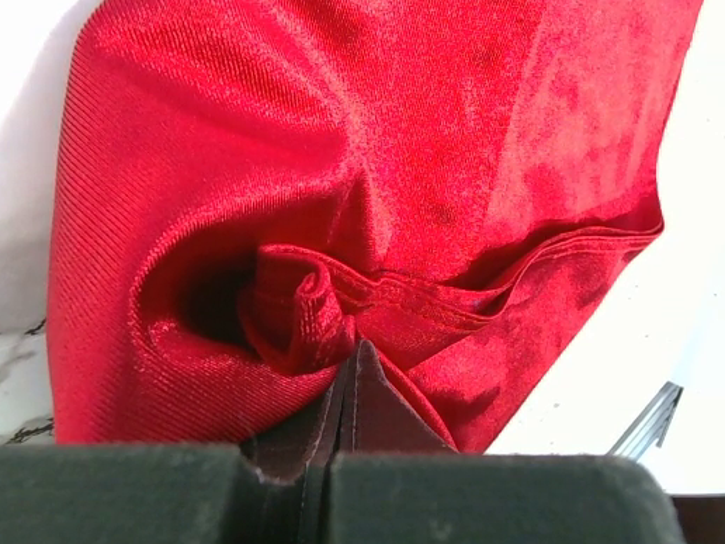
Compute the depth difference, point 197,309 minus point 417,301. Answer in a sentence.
That's about -2.3 in.

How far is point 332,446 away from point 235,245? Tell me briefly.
Around 1.7 in.

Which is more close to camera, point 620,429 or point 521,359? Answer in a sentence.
Point 521,359 is in front.

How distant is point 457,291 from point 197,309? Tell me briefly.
~3.7 in

